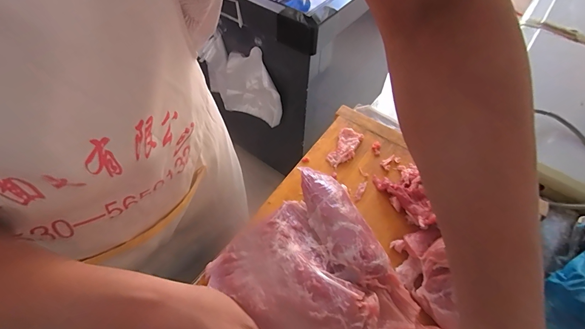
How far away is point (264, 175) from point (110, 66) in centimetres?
136.5

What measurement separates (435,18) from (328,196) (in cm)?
25.8

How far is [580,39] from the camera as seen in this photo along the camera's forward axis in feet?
2.591

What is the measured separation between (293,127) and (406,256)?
0.777m

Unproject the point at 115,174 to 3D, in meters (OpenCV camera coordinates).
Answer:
(-0.146, 0.008, 0.264)

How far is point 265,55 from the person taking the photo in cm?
97.0

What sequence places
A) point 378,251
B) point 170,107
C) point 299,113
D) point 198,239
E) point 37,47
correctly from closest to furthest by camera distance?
1. point 37,47
2. point 170,107
3. point 378,251
4. point 198,239
5. point 299,113

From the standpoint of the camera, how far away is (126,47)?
208 mm

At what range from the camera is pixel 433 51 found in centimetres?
21.0

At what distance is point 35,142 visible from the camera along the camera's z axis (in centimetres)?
19.4

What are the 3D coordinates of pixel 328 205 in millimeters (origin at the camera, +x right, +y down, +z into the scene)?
(46, 52, 404)

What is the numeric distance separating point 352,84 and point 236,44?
85.1 cm

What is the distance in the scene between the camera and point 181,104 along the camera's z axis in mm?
320

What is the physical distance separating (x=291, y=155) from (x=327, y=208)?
2.855 ft

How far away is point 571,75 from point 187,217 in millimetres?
906

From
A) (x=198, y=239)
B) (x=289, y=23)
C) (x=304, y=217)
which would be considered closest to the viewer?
(x=304, y=217)

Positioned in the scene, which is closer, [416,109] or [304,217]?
[416,109]

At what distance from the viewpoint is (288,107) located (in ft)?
3.592

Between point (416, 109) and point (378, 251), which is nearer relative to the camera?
point (416, 109)

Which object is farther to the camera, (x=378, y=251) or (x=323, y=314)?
(x=378, y=251)

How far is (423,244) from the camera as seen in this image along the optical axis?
1.373ft

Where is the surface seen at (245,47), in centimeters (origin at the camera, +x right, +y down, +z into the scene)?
(-15.4, -38.8, 105.3)

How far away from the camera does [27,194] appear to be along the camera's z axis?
245mm
